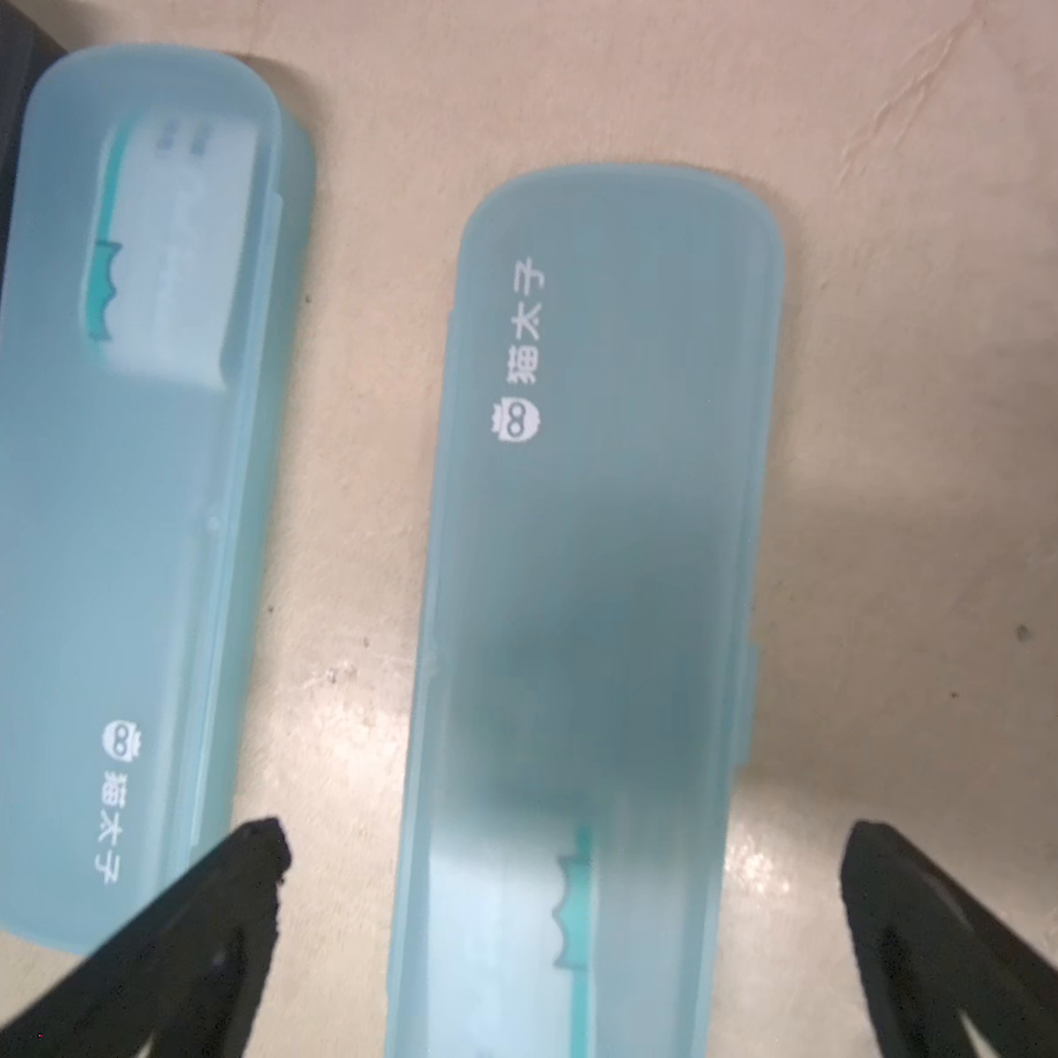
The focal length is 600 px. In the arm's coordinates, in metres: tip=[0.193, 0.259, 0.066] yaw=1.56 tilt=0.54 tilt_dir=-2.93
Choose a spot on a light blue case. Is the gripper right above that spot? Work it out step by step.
Light blue case: pixel (587, 659)
Where the gripper would land: (589, 777)
Gap right in the image ≈ 0.000 m
Gap up in the image ≈ 0.025 m
Image right, in the arm's axes = (cos(yaw), sin(yaw)) = (cos(1.56), sin(1.56)) = (0.011, 1.000)
Image up, in the arm's axes = (-sin(yaw), cos(yaw)) = (-1.000, 0.011)
Move = gap right × image right + gap up × image up = 0.000 × (0.011, 1.000) + 0.025 × (-1.000, 0.011) = (-0.025, 0.000) m
Goal = tip + move = (0.193, 0.259) + (-0.025, 0.000) = (0.168, 0.259) m
Distance to move = √((-0.025)² + 0.000²) = 0.025 m
Lined up (within 0.02 m)? 0.025 ≥ 0.02, so no
